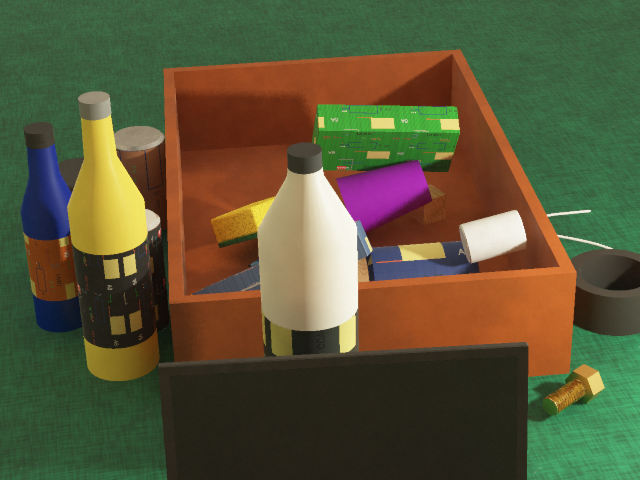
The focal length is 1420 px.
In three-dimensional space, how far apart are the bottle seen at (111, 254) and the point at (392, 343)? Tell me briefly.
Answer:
About 1 ft apart.
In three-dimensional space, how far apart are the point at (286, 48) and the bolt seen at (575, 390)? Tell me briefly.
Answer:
About 3 ft apart.
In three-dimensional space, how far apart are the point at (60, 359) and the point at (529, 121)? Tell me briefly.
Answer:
About 3 ft apart.
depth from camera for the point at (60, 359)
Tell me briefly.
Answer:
Close to 5 ft.
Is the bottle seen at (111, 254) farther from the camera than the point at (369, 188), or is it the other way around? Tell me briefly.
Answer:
The point at (369, 188) is the farther one.
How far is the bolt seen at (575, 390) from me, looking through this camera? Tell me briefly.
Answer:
I'd estimate 5 ft.
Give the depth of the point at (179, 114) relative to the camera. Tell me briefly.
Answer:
Depth: 6 ft.
